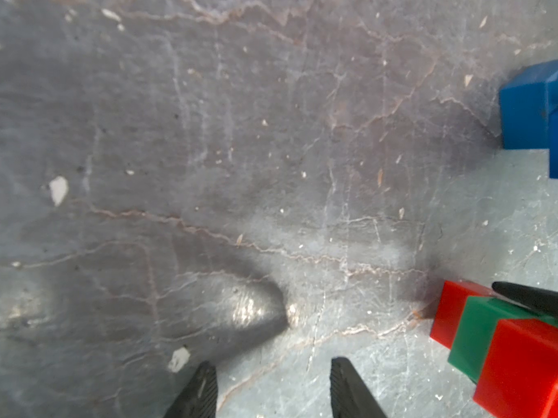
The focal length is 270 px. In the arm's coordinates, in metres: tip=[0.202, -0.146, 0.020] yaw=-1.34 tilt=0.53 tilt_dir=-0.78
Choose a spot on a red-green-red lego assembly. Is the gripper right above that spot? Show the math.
Red-green-red lego assembly: at (540, 370)
Where the gripper would land: (258, 357)
Gap right in the picture ≈ 0.092 m
Gap up in the picture ≈ -0.003 m
Picture right, in the arm's axes = (cos(yaw), sin(yaw)) = (cos(-1.34), sin(-1.34)) = (0.229, -0.973)
Picture up, in the arm's axes = (-sin(yaw), cos(yaw)) = (0.973, 0.229)
Move = gap right × picture right + gap up × picture up = 0.092 × (0.229, -0.973) + (-0.003) × (0.973, 0.229) = (0.018, -0.090) m
New position = tip + move = (0.202, -0.146) + (0.018, -0.090) = (0.220, -0.236) m
Length of the move = √(0.018² + (-0.090)²) = 0.092 m
Lined up (within 0.02 m)? 0.092 ≥ 0.02, so no
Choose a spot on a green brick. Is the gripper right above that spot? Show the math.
Green brick: at (485, 311)
Where the gripper would land: (258, 357)
Gap right in the picture ≈ 0.105 m
Gap up in the picture ≈ 0.004 m
Picture right, in the arm's axes = (cos(yaw), sin(yaw)) = (cos(-1.34), sin(-1.34)) = (0.229, -0.973)
Picture up, in the arm's axes = (-sin(yaw), cos(yaw)) = (0.973, 0.229)
Move = gap right × picture right + gap up × picture up = 0.105 × (0.229, -0.973) + 0.004 × (0.973, 0.229) = (0.028, -0.101) m
New position = tip + move = (0.202, -0.146) + (0.028, -0.101) = (0.230, -0.247) m
Length of the move = √(0.028² + (-0.101)²) = 0.105 m
Lined up (within 0.02 m)? 0.105 ≥ 0.02, so no
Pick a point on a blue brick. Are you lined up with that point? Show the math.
Blue brick: at (540, 89)
Where the gripper would land: (258, 357)
Gap right in the picture ≈ 0.136 m
Gap up in the picture ≈ 0.099 m
Picture right, in the arm's axes = (cos(yaw), sin(yaw)) = (cos(-1.34), sin(-1.34)) = (0.229, -0.973)
Picture up, in the arm's axes = (-sin(yaw), cos(yaw)) = (0.973, 0.229)
Move = gap right × picture right + gap up × picture up = 0.136 × (0.229, -0.973) + 0.099 × (0.973, 0.229) = (0.127, -0.110) m
New position = tip + move = (0.202, -0.146) + (0.127, -0.110) = (0.329, -0.256) m
Length of the move = √(0.127² + (-0.110)²) = 0.168 m
Lined up (within 0.02 m)? 0.168 ≥ 0.02, so no
